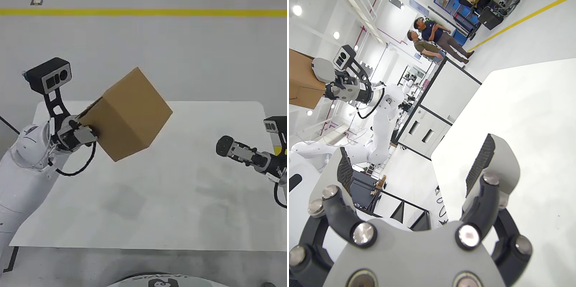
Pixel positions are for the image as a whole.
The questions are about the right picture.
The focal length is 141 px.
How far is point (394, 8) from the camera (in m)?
4.86
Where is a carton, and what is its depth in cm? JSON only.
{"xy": [296, 79], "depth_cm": 26.5}
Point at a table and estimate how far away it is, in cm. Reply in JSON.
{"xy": [529, 114], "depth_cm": 39.1}
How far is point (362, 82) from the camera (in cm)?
43.5
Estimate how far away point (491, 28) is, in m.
2.79
